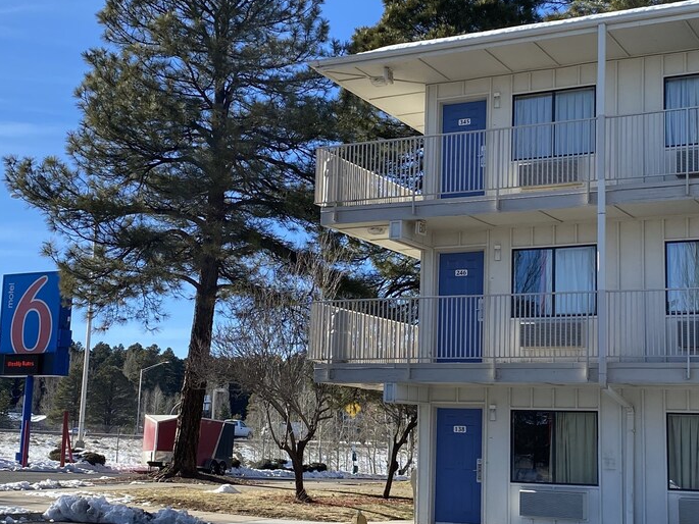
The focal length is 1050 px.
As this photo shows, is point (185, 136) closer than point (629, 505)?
No

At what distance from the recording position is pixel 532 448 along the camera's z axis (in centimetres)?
2025

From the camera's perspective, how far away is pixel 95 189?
104 feet

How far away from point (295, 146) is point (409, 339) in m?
12.6

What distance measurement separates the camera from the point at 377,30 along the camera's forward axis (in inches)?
1255

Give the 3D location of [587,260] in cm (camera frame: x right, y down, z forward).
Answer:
(464, -3, 2039)

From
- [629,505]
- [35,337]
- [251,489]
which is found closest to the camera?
[629,505]

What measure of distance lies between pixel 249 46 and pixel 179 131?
11.3 feet

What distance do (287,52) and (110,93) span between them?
544 centimetres

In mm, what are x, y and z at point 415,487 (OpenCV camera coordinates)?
(1372, 4669, 21740)

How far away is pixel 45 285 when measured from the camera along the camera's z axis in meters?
34.5

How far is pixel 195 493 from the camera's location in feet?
85.8

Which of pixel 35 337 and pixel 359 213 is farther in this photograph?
pixel 35 337

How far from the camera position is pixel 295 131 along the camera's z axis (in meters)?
31.3

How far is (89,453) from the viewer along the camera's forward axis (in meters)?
40.1

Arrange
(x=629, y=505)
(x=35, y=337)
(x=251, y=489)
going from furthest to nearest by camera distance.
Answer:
1. (x=35, y=337)
2. (x=251, y=489)
3. (x=629, y=505)

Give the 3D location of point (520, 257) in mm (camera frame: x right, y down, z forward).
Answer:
(3465, -93, 21159)

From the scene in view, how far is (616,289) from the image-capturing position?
1997 cm

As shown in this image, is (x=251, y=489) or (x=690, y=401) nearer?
(x=690, y=401)

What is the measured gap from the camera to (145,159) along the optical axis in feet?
105

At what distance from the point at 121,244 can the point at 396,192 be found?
11.7 meters

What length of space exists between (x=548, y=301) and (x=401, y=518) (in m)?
6.39

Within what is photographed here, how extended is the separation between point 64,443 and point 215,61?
14.1 metres
